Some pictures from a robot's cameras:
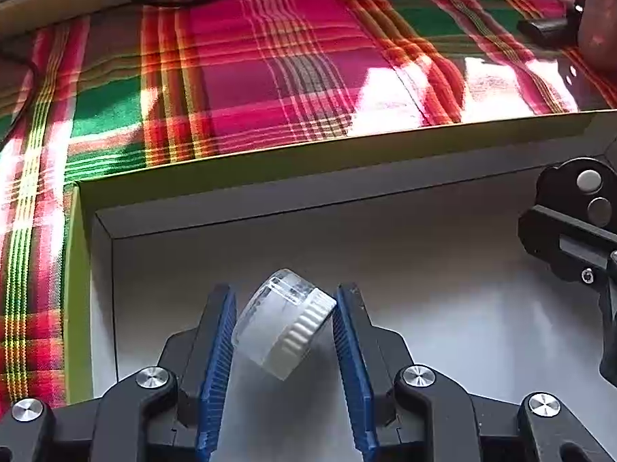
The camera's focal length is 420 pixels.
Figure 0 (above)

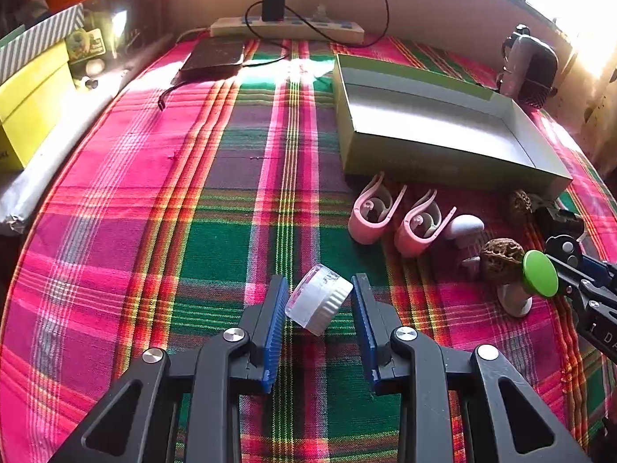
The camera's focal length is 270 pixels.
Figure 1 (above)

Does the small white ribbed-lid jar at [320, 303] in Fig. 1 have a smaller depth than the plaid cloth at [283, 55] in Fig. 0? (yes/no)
yes
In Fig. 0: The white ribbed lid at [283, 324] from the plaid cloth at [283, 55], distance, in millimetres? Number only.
149
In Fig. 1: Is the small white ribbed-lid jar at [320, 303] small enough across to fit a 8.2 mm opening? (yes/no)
no
